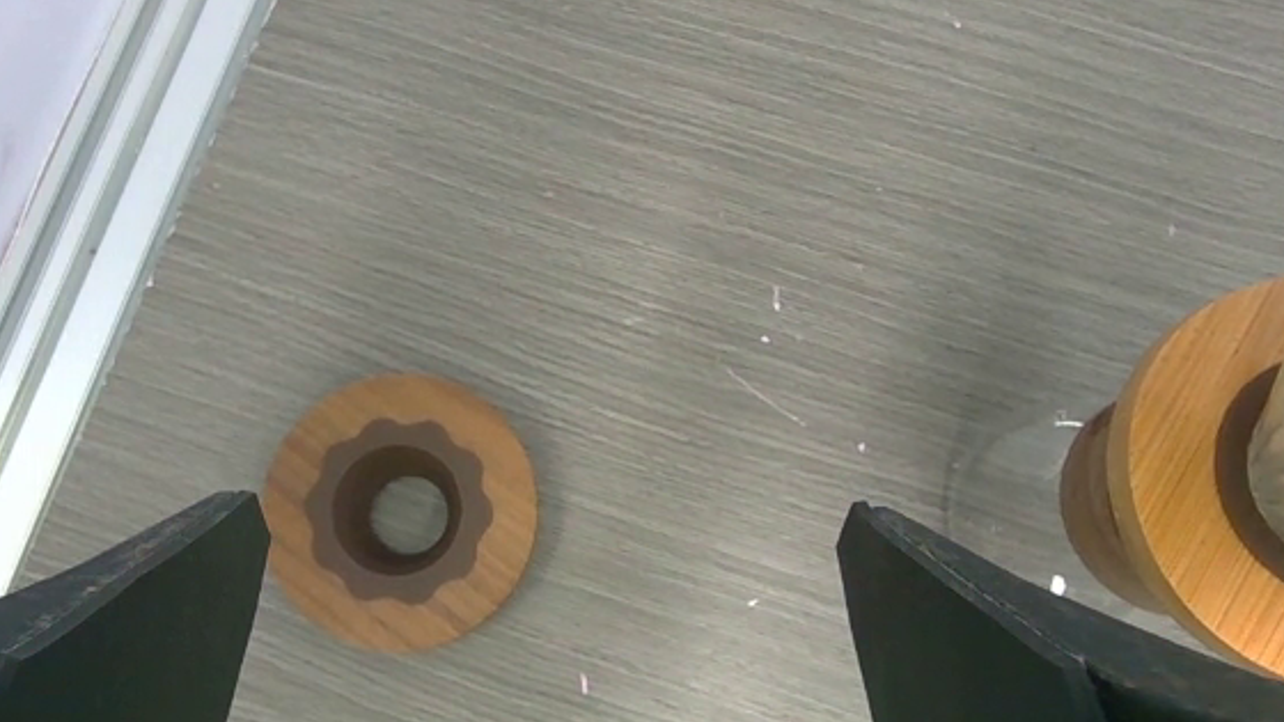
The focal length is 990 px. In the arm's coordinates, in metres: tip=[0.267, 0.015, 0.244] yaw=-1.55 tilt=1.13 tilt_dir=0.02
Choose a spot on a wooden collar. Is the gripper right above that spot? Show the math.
Wooden collar: at (1195, 493)
Where the gripper would land: (562, 609)
Gap right in the picture ≈ 0.151 m
Gap up in the picture ≈ 0.018 m
Picture right, in the arm's axes = (cos(yaw), sin(yaw)) = (cos(-1.55), sin(-1.55)) = (0.021, -1.000)
Picture up, in the arm's axes = (-sin(yaw), cos(yaw)) = (1.000, 0.021)
Move = gap right × picture right + gap up × picture up = 0.151 × (0.021, -1.000) + 0.018 × (1.000, 0.021) = (0.021, -0.151) m
Target = tip + move = (0.267, 0.015) + (0.021, -0.151) = (0.288, -0.136) m
Distance to move = √(0.021² + (-0.151)²) = 0.152 m
Lined up (within 0.02 m)? 0.152 ≥ 0.02, so no
